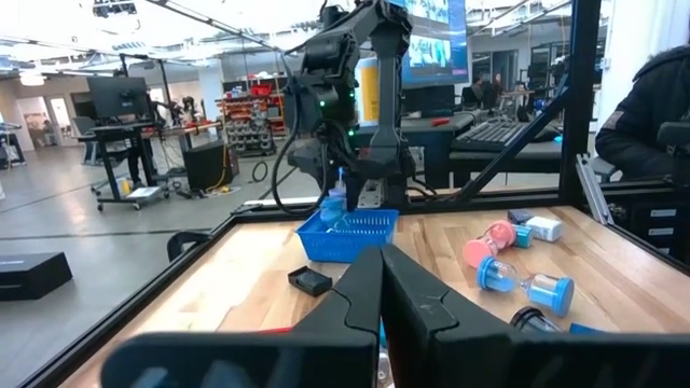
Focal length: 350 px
[request] Depth order question: does the surface at (207, 167) come after the surface at (548, 185) going away from the camera?
[reply] Yes
[request] Find the distance between the surface at (50, 220) and the camera. [meters] Just the number.
[reply] 3.88
[request] Q: distance between the surface at (164, 142) and the surface at (322, 359)? [meters] Just the number.
[reply] 5.29
[request] How far is the surface at (164, 142) from where the picture was taken? [meters] Just the number.
[reply] 4.66
[request] From the surface at (50, 220), how far is the surface at (528, 16)? [meters] Just the number.
[reply] 6.25
